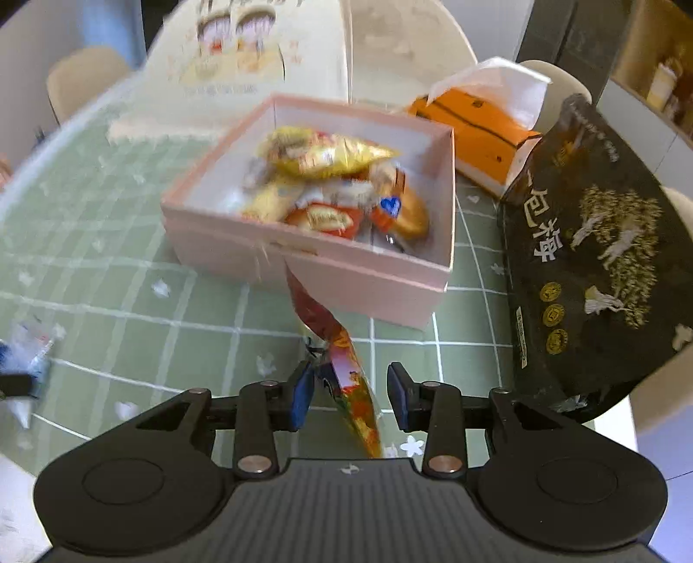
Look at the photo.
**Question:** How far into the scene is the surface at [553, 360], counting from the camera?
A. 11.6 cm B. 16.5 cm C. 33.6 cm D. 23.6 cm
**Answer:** B

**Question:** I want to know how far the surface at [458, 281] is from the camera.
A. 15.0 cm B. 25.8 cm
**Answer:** B

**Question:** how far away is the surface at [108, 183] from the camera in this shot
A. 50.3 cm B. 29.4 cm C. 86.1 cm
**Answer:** B

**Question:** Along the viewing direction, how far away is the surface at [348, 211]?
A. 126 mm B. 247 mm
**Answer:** B

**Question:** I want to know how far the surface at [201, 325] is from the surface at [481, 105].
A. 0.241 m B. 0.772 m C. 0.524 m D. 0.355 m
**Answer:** D

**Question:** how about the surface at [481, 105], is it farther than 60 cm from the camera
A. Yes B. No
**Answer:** B

